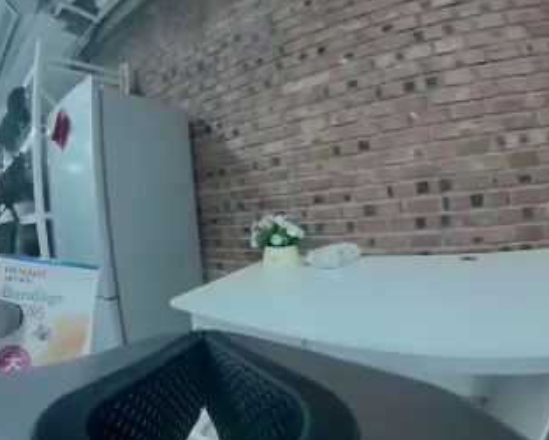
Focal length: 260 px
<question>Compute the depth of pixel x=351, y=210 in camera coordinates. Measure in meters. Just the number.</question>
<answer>0.99</answer>
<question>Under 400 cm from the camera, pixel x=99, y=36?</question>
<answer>Yes.</answer>
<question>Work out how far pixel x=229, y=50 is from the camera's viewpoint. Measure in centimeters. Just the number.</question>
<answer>109</answer>
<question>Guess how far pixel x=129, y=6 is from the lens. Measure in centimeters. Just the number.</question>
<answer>132</answer>
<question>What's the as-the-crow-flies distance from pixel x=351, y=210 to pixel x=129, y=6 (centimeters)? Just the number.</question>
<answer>194</answer>
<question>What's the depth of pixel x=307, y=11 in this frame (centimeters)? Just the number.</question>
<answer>92</answer>
